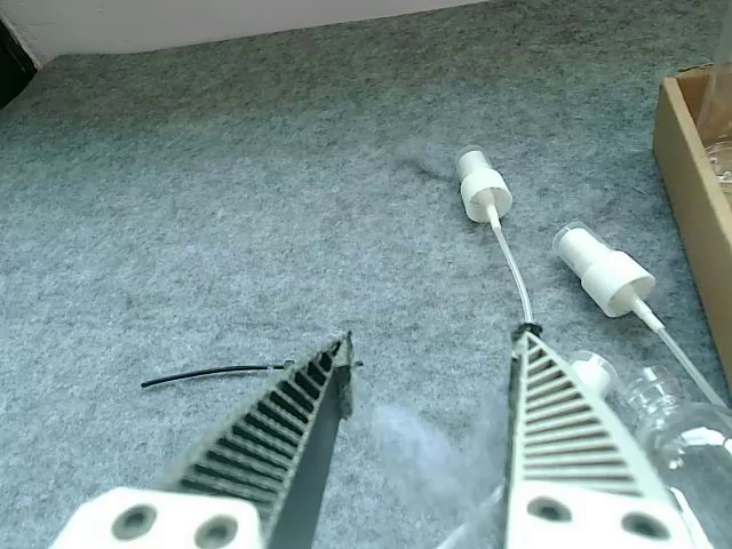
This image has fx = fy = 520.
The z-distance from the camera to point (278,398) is 10.8 cm.
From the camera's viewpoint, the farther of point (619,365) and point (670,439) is point (619,365).
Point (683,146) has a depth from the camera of 21.4 cm.
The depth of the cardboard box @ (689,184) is 21.0 cm.
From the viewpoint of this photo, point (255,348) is 24.9 cm away.
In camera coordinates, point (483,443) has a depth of 19.7 cm.
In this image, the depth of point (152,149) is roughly 37.7 cm.
